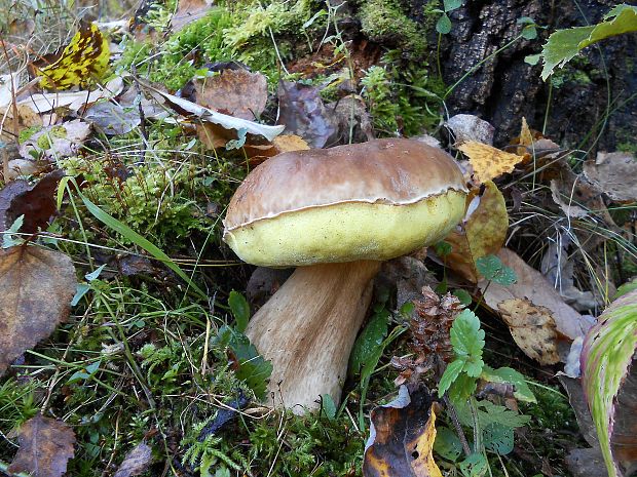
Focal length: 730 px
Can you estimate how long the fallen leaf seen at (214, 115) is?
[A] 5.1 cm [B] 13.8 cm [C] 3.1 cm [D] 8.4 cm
D
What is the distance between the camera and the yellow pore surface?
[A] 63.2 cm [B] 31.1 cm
B
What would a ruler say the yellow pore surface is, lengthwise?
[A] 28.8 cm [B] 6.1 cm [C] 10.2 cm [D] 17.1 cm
C
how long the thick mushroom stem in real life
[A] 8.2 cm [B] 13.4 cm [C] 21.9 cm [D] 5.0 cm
A
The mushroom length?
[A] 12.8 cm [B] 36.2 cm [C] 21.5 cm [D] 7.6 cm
A
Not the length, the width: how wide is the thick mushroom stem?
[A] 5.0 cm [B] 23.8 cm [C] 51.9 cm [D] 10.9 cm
A
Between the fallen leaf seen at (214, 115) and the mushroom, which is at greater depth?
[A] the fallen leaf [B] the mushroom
A
